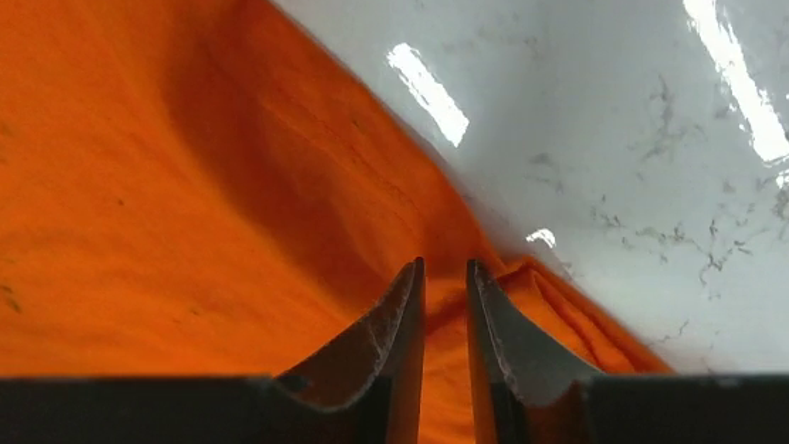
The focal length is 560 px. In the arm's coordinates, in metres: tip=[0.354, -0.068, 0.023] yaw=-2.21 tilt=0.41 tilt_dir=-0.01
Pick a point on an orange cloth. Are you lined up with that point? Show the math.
Orange cloth: pixel (213, 197)
Going straight down, the gripper lands at: (451, 259)
Error right in the image ≈ -0.072 m
Error up in the image ≈ 0.011 m
Image right, in the arm's axes = (cos(yaw), sin(yaw)) = (cos(-2.21), sin(-2.21)) = (-0.597, -0.803)
Image up, in the arm's axes = (-sin(yaw), cos(yaw)) = (0.803, -0.597)
Move = error right * image right + error up * image up = -0.072 * (-0.597, -0.803) + 0.011 * (0.803, -0.597) = (0.052, 0.051) m
New position = tip + move = (0.354, -0.068) + (0.052, 0.051) = (0.406, -0.017) m
Distance to move = sqrt(0.052^2 + 0.051^2) = 0.073 m
Lined up (within 0.02 m)? 0.073 >= 0.02, so no
